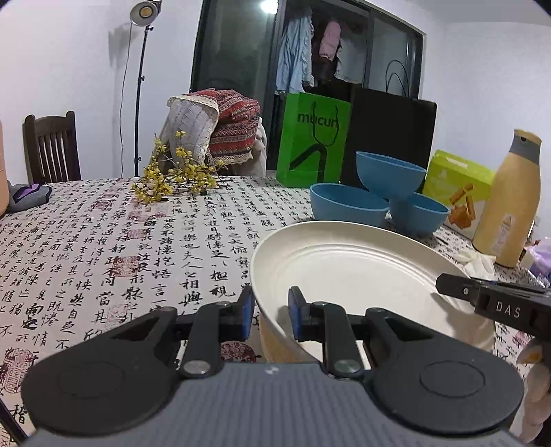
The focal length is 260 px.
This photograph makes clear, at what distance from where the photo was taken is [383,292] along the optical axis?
0.209 metres

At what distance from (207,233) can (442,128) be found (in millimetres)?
3115

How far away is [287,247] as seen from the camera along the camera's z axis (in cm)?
21.5

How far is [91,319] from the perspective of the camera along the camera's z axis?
0.206m

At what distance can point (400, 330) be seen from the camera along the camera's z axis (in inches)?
3.15

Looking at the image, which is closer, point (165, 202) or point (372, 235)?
point (372, 235)

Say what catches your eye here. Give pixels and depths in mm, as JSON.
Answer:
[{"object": "cream plate", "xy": [348, 271], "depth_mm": 224}, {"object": "patterned tablecloth", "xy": [103, 247], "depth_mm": 331}]

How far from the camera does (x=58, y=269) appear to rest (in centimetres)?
25.8

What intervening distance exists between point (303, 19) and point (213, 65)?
1343 mm

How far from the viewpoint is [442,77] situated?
218.5cm

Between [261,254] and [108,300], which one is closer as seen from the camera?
[261,254]

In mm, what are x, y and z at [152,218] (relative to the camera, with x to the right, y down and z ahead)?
(-225, -21, 443)

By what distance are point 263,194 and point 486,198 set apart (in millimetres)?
596

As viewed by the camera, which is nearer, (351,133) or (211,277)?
(211,277)

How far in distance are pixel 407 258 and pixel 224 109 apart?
1090 millimetres

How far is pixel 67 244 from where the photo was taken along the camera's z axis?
1.038 feet

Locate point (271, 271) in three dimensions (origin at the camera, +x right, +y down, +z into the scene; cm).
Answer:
(-0.1, 3.1, 18.8)

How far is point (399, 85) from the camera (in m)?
2.301
